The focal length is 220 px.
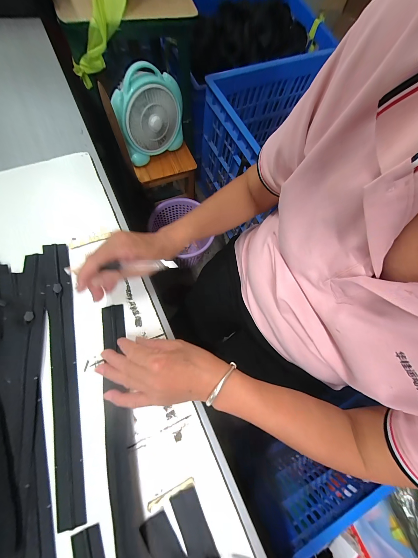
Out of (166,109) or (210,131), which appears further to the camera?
(210,131)

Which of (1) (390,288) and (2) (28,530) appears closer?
(1) (390,288)

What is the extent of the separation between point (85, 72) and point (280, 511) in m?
1.21

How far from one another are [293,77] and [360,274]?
1.07 m

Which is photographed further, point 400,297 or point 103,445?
point 103,445

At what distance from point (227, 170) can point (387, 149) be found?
32.00 inches

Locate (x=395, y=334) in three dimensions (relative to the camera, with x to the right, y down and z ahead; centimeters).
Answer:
(17.3, 5.1, 20.0)

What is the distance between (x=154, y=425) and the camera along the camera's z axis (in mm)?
284

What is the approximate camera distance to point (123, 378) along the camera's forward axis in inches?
10.67

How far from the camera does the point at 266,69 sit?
763 mm

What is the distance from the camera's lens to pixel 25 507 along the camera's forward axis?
0.792 feet

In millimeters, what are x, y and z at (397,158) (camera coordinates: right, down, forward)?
(133, -85, 152)

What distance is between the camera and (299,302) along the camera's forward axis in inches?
11.70

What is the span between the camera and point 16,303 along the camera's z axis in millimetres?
297

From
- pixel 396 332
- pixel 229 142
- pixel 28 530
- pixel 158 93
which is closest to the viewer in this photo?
pixel 396 332

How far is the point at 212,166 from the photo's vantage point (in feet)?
3.17

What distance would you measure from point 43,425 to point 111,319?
147 millimetres

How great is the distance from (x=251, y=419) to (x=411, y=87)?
33.9 centimetres

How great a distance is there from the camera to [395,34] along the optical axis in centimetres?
14.6

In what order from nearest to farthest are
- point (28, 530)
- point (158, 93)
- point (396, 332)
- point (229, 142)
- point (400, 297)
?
point (400, 297) < point (396, 332) < point (28, 530) < point (158, 93) < point (229, 142)

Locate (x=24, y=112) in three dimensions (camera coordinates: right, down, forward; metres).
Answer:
(-0.360, -0.325, 0.420)

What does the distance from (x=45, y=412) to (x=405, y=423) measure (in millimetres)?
415

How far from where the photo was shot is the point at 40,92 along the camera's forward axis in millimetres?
425
